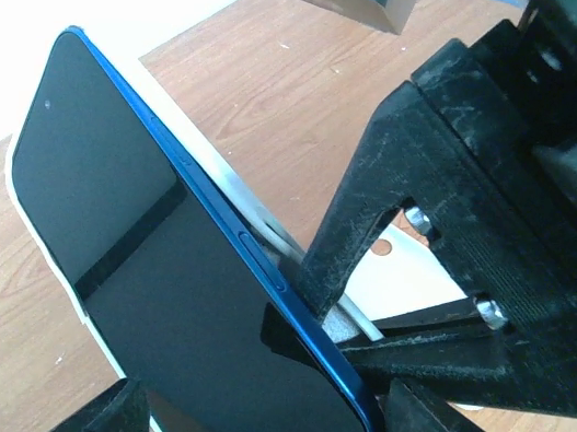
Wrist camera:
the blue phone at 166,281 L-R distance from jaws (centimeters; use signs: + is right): -2.9
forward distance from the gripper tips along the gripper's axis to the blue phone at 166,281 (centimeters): 3.7
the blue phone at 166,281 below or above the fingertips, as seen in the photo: above
